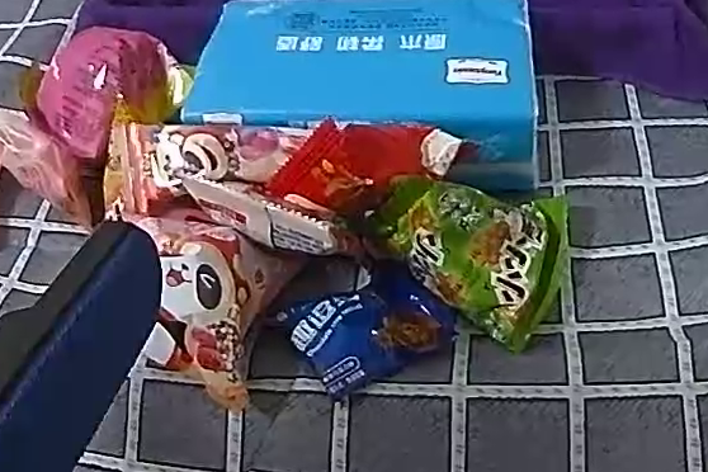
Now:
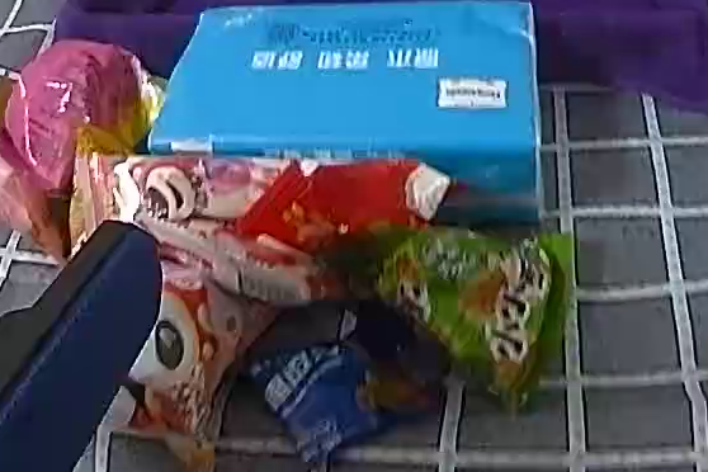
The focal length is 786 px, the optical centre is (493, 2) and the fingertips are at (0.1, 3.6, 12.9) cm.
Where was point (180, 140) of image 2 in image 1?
[211, 113]
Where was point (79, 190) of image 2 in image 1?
[116, 158]
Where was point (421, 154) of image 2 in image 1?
[433, 121]
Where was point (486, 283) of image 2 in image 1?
[492, 234]
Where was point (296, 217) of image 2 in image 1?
[325, 172]
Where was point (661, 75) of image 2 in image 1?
[642, 66]
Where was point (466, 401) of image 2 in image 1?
[473, 344]
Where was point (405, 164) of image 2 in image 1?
[420, 128]
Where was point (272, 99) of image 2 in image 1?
[295, 76]
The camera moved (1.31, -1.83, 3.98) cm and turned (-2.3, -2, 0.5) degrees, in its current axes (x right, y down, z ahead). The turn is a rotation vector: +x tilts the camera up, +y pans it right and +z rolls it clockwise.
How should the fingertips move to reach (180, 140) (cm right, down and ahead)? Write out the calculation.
Same point in image 1: (211, 113)
Lens distortion: too large to triangulate
Depth ≈ 28.5 cm
Right of the camera ≈ -12.2 cm
Down from the camera ≈ 5.3 cm
From the fingertips = (right, down, depth) - fingertips = (-12.2, 5.3, 28.5) - (0.1, 3.6, 12.9) = (-12.3, 1.7, 15.6) cm
Between the fingers? no
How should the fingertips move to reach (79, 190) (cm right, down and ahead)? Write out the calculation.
Same point in image 1: (116, 158)
Lens distortion: too large to triangulate
Depth ≈ 27.6 cm
Right of the camera ≈ -16.6 cm
Down from the camera ≈ 7.5 cm
From the fingertips = (right, down, depth) - fingertips = (-16.6, 7.5, 27.6) - (0.1, 3.6, 12.9) = (-16.7, 3.9, 14.7) cm
Between the fingers? no
